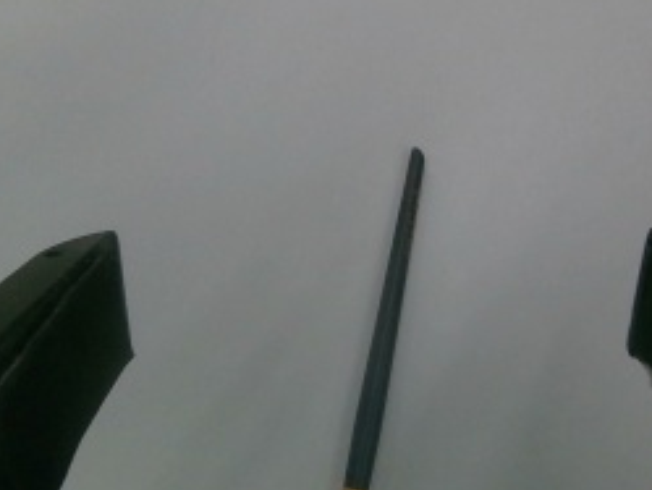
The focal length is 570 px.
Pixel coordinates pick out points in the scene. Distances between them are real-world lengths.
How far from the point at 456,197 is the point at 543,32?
7.4 centimetres

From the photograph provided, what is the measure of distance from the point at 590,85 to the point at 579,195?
1.68 inches

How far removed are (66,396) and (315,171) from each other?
0.134m

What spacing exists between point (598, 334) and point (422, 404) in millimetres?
62

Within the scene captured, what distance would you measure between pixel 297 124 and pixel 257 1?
53 millimetres

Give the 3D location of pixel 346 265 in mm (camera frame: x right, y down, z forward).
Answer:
(7, 7, 190)

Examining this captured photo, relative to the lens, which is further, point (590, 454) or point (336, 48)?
point (336, 48)

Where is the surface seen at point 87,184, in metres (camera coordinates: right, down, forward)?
(-0.083, -0.021, 0.196)

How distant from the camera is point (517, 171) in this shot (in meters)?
0.197

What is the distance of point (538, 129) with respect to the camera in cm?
20.1

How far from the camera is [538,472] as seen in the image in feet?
0.582

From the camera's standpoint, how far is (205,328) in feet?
0.609

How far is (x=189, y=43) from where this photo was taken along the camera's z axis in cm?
20.7

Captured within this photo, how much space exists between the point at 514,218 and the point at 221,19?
0.425 feet

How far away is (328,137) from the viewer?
0.655 feet

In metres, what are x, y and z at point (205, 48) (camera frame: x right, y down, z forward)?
(-0.045, -0.073, 0.207)

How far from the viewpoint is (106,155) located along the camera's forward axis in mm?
198

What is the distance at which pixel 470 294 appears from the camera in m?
0.188

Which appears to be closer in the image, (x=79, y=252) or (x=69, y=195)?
(x=79, y=252)

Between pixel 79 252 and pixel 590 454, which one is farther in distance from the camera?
pixel 590 454

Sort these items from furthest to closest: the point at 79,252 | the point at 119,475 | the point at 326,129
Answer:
the point at 326,129
the point at 119,475
the point at 79,252

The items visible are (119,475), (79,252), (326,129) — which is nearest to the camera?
(79,252)

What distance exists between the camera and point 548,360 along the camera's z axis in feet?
0.605
